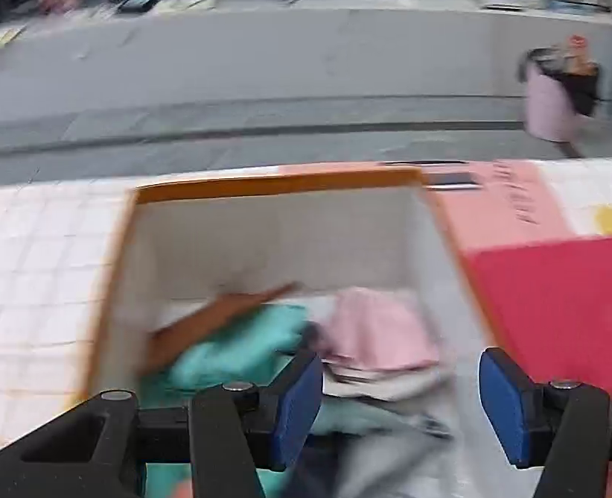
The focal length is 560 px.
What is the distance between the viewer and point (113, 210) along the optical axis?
21.92 inches

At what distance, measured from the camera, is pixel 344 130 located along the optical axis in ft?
5.166

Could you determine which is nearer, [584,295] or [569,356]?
[569,356]

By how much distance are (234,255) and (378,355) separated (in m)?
0.138

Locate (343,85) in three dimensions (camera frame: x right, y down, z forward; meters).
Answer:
(0.112, -0.521, 1.731)

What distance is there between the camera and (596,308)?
0.870 feet

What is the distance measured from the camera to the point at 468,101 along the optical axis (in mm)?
1724

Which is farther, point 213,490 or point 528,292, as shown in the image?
point 528,292

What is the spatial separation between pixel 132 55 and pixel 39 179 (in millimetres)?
493

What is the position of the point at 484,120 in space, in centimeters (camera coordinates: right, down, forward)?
(53.9, -39.5, 161.6)

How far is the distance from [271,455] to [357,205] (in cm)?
32.1

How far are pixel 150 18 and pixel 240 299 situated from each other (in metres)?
1.415

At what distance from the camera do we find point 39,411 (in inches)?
14.31

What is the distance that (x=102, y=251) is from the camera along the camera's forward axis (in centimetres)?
50.5

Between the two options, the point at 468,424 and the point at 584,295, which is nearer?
the point at 584,295

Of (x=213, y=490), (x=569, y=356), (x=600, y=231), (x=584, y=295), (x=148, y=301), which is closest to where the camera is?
(x=213, y=490)

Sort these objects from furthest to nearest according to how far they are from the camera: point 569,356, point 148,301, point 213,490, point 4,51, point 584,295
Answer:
1. point 4,51
2. point 148,301
3. point 584,295
4. point 569,356
5. point 213,490

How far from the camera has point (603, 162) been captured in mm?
609

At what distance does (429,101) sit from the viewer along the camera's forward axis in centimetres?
172.8

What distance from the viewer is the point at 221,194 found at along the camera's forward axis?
0.398m

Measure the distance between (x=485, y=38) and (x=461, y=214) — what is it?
133.6cm

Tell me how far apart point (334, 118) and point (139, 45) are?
66.4 cm

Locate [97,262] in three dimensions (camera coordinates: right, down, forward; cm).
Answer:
(-19.4, 1.3, 49.3)
